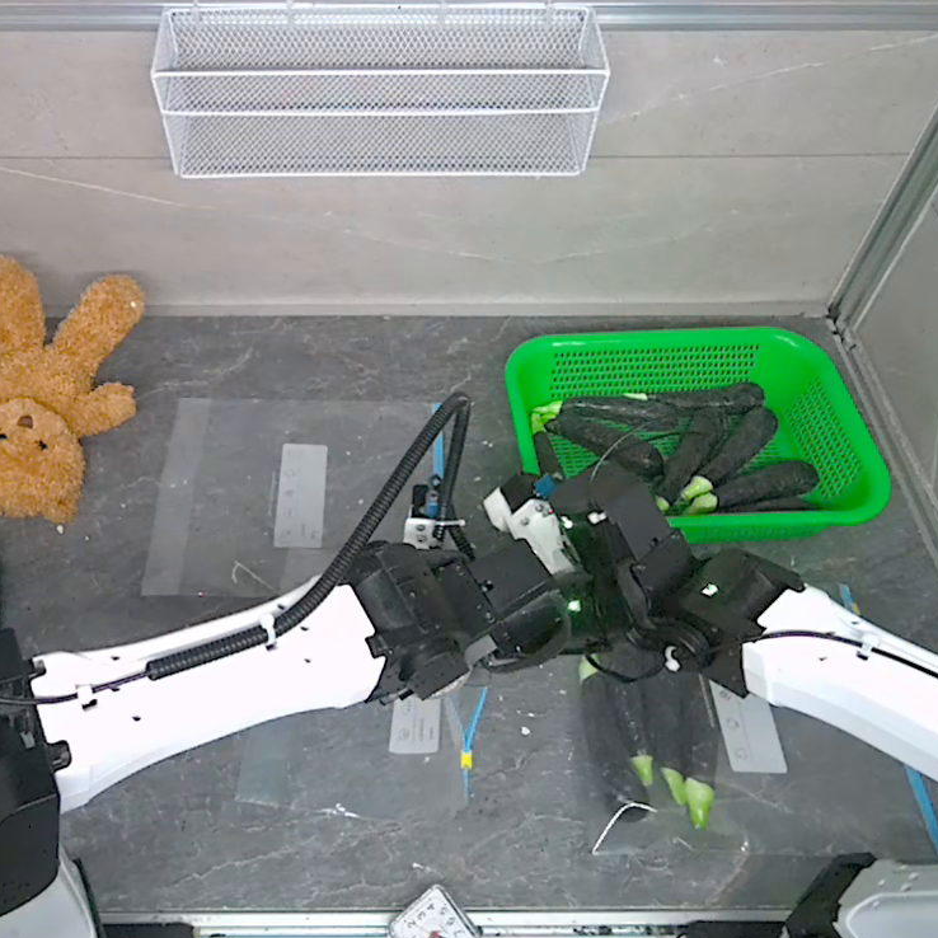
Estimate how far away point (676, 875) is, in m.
0.81
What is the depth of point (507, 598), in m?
0.58
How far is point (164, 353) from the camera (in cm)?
119.2
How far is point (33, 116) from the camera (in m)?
1.04
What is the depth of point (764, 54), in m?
0.99
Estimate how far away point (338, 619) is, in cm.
51.4
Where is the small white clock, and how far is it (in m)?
(436, 937), 0.754 m
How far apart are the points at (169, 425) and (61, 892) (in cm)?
62.6
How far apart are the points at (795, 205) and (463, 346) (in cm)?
44.3
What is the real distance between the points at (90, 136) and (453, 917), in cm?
87.5
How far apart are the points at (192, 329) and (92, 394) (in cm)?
19.5
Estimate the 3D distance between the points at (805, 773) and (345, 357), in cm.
67.5
